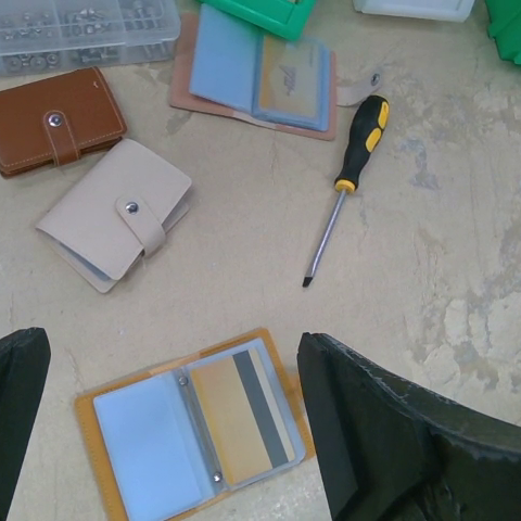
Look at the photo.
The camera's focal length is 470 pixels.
Operator: How far forward, along the gripper's axis, is the whole card holder at (194, 428) from the tips of the jaws, in centimeters?
Robot: 5.5 cm
Operator: How far forward, along the gripper's axis, is the screwdriver at (370, 119) from the tips of the jaws, in centimeters?
Robot: 29.8 cm
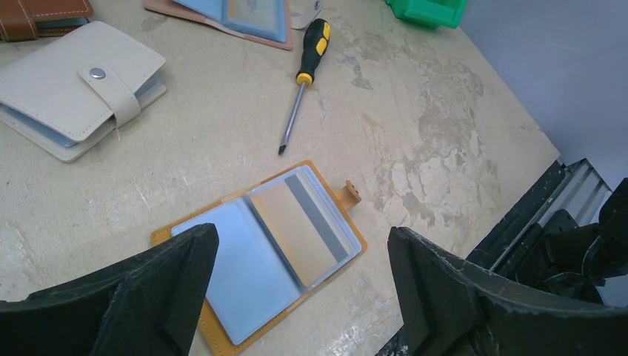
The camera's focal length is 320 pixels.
Operator: How far forward, along the gripper's axis, is the yellow-handled screwdriver at (317, 33) from the tips of the jaws, in centimeters?
Robot: 29.7 cm
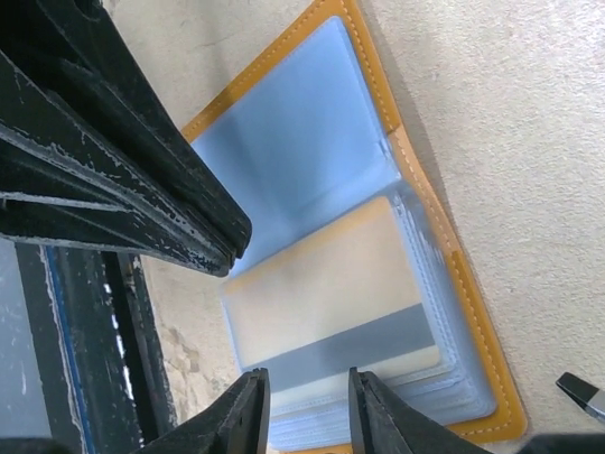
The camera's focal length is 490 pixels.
Operator: How far forward, along the gripper's axis, is the whole card holder at (298, 139) from the tips of the jaws, in centimeters?
Robot: 7.2 cm
